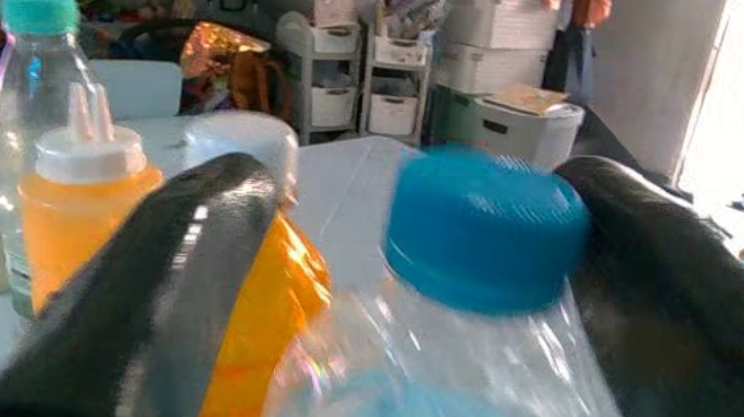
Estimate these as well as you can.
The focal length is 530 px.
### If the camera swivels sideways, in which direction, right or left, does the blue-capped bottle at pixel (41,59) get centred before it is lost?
left

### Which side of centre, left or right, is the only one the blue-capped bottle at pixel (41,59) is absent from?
right

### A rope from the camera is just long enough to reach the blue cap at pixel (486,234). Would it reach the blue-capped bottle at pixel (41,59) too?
no

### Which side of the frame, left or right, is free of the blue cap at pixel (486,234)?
left

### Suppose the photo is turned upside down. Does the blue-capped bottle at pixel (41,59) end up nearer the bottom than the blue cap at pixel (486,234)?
yes

